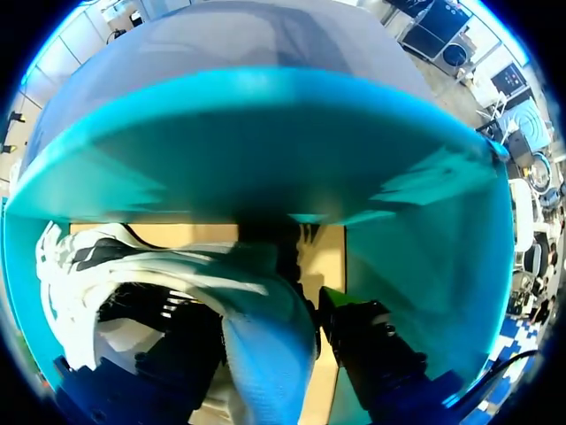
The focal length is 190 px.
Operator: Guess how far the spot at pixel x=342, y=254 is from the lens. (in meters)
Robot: 0.154 meters
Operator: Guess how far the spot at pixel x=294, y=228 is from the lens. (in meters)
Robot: 0.154 meters
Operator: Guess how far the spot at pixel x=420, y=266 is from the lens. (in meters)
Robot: 0.067 meters
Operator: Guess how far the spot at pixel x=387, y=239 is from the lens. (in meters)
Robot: 0.095 meters
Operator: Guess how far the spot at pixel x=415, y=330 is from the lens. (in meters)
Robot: 0.061 meters
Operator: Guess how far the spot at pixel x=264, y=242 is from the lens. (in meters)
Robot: 0.150 meters
